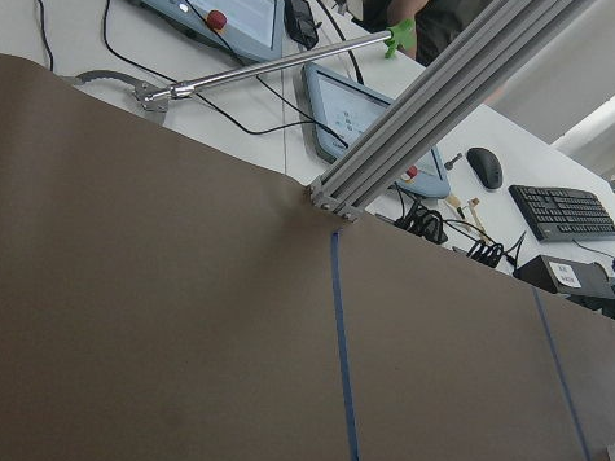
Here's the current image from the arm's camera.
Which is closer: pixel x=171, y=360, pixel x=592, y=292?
pixel x=171, y=360
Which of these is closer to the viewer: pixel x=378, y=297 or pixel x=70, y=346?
pixel x=70, y=346
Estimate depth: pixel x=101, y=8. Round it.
87 cm
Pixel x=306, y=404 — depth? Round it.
55 cm
